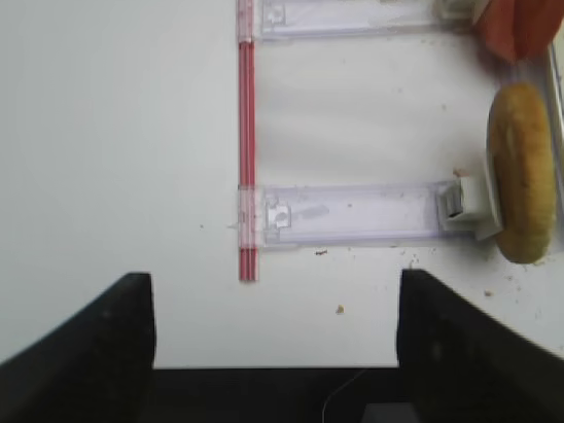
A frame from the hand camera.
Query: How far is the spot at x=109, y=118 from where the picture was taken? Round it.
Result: 33 centimetres
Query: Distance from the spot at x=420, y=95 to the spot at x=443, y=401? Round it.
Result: 26 centimetres
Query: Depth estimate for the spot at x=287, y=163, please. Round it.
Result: 32 centimetres
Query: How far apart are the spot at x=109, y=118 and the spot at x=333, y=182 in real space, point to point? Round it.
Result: 15 centimetres
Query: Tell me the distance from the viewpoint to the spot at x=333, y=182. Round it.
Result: 31 centimetres
